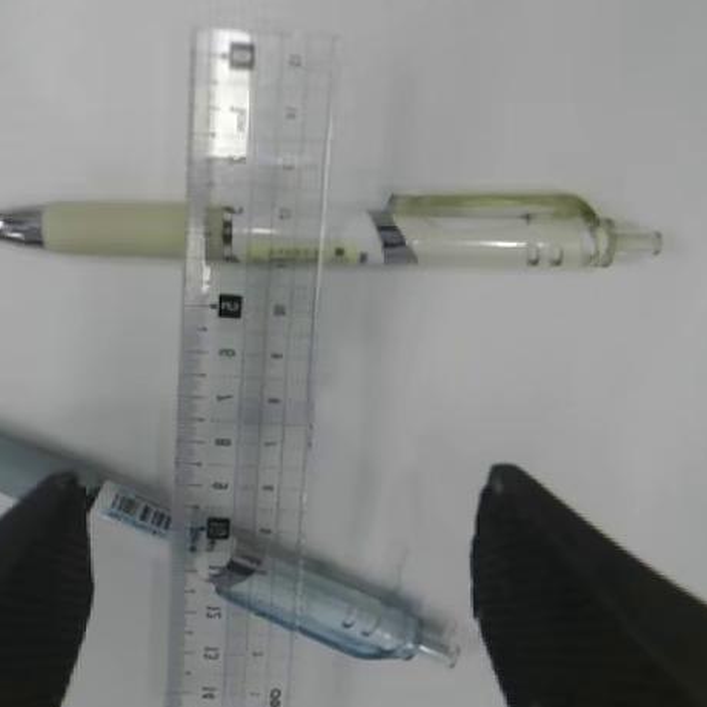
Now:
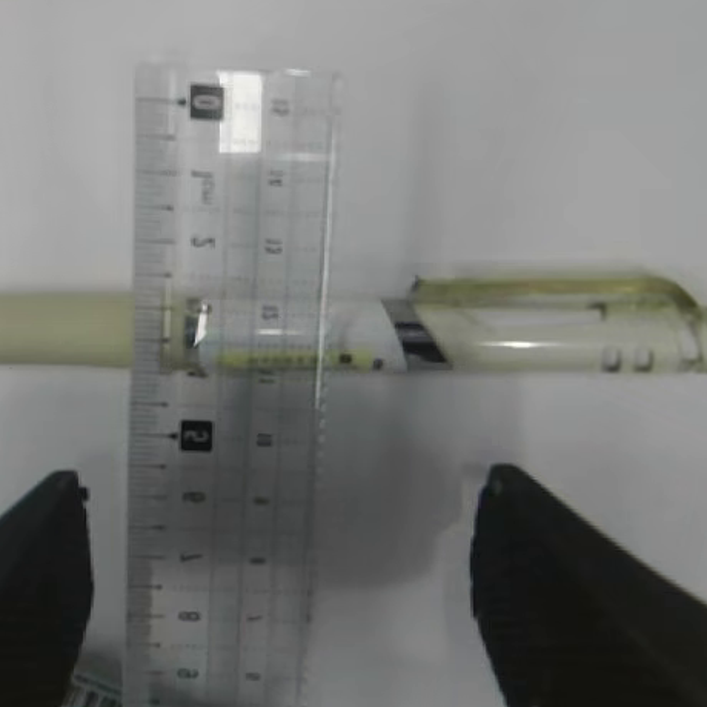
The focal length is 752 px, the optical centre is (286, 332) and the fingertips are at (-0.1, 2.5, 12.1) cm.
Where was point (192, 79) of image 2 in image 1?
[232, 38]
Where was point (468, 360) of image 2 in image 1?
[429, 255]
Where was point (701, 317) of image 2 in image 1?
[599, 224]
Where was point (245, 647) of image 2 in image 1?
[262, 466]
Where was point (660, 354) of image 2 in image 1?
[567, 251]
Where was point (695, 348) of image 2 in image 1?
[593, 247]
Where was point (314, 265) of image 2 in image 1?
[317, 178]
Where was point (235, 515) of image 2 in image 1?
[257, 366]
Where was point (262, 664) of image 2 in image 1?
[275, 479]
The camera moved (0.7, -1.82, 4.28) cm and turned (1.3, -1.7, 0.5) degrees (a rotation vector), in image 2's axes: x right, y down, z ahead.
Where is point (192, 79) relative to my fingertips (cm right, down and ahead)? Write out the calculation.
Same point in image 1: (232, 38)
Lens distortion: small
With the camera's turn undone = (232, 38) rotated by (-1.3, 1.7, -0.5) degrees = (252, 58)
Parallax in x = 252 - 192 = 60 px
Pixels from centre = 252 - 286 = -34 px
Depth = (focal length × move right - pixels from centre × move ahead) / parallax = (752 × 0.7 - (-34) × 4.28) / 60 = (526.4 - (-145.52)) / 60 = 671.92 / 60 = 11.2 cm
Right of the camera = (x - centre x) × depth / focal length = (192 - 286) × 11.2 / 752 = -1.4 cm
Down from the camera = (y - centre y) × depth / focal length = (79 - 332) × 11.2 / 752 = -3.8 cm
From the fingertips = (right, down, depth) - fingertips = (-1.4, -3.8, 11.2) - (-0.1, 2.5, 12.1) = (-1.3, -6.3, -0.9) cm
Between the fingers? no
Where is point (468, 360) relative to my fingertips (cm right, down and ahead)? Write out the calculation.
Same point in image 1: (429, 255)
Lens distortion: small
With the camera's turn undone = (429, 255) rotated by (-1.3, 1.7, -0.5) degrees = (451, 270)
Parallax in y = 270 - 360 = -90 px
Pixels from centre = 270 - 332 = -62 px
Depth = (focal length × move down - pixels from centre × move ahead) / parallax = (752 × (-1.82) - (-62) × 4.28) / (-90) = (-1368.64 - (-265.36)) / (-90) = -1103.28 / (-90) = 12.3 cm
Right of the camera = (x - centre x) × depth / focal length = (468 - 286) × 12.3 / 752 = 3.0 cm
Down from the camera = (y - centre y) × depth / focal length = (360 - 332) × 12.3 / 752 = 0.5 cm
From the fingertips = (right, down, depth) - fingertips = (3.0, 0.5, 12.3) - (-0.1, 2.5, 12.1) = (3.1, -2.0, 0.2) cm
Between the fingers? no
